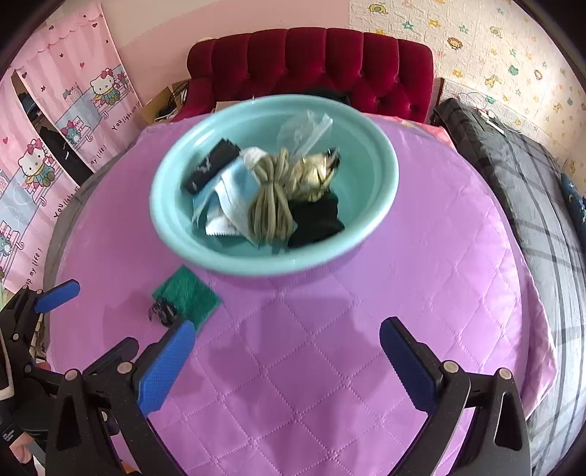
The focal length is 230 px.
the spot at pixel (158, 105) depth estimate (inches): 37.7
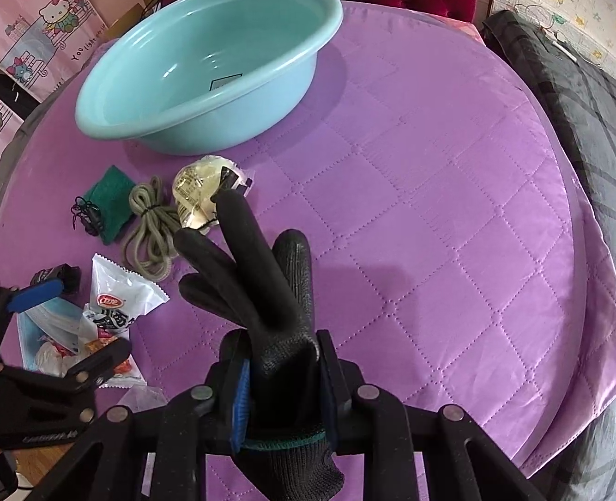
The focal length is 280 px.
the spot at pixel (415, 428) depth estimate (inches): 2.6
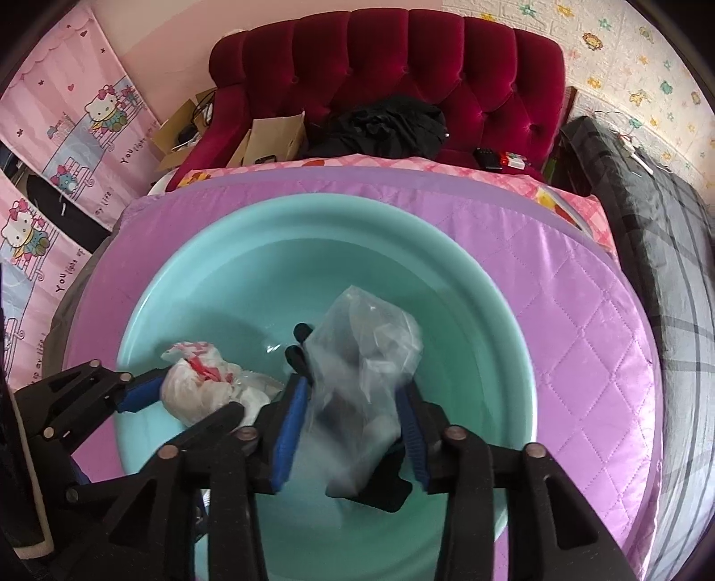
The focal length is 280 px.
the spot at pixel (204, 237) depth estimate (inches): 6.7
